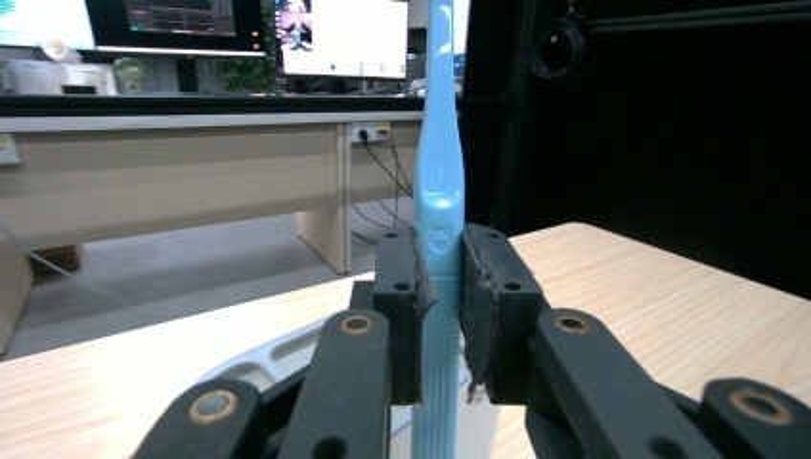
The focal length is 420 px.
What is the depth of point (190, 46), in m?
1.594
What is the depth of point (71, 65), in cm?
130.6
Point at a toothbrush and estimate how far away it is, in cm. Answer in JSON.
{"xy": [440, 167], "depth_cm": 9.4}
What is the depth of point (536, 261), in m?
0.548
